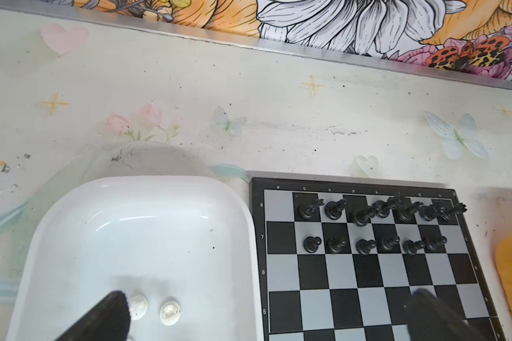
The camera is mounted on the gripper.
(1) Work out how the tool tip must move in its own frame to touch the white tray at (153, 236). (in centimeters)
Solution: Left 11.3 centimetres, down 11.6 centimetres and forward 15.7 centimetres
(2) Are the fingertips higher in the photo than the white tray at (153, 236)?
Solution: No
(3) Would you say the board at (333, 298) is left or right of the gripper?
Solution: Right
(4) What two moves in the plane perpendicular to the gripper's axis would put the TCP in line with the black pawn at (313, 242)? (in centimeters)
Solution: Right 4.6 centimetres and down 12.8 centimetres
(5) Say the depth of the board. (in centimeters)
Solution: About 28.9 centimetres
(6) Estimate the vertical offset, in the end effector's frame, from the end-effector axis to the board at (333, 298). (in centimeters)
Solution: Down 17.1 centimetres
